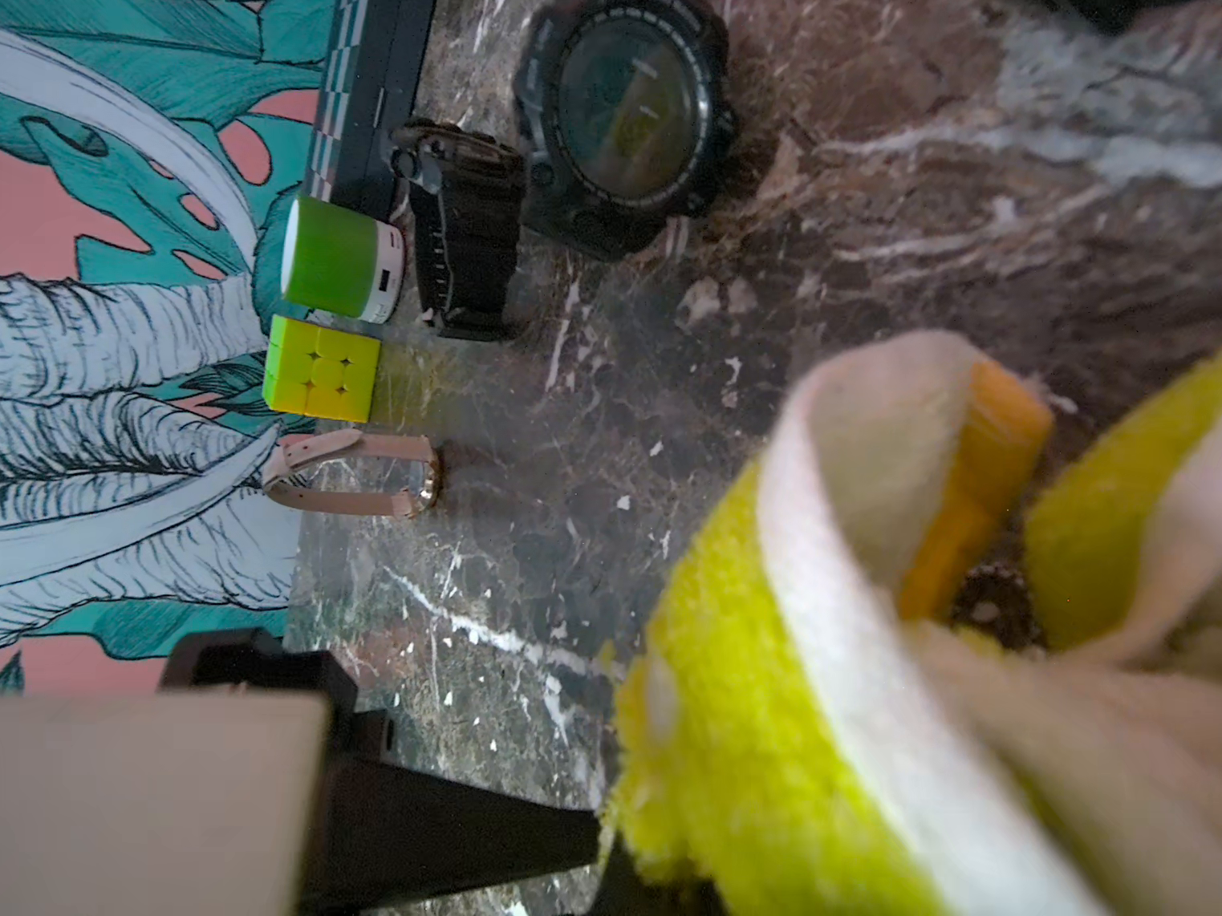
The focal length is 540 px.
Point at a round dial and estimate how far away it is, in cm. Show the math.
Pixel: (625, 82)
Endpoints: (558, 108), (698, 108)
Apparent span = 698 - 558 = 140 px
Actual span ≈ 3.3 cm
Depth = focal length · actual span / apparent span = 540 · 3.3 / 140 = 12.7 cm
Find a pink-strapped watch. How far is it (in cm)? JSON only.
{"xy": [347, 443], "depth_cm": 24.0}
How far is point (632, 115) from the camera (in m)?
0.13
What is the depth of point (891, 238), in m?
0.11
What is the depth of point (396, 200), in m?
0.37
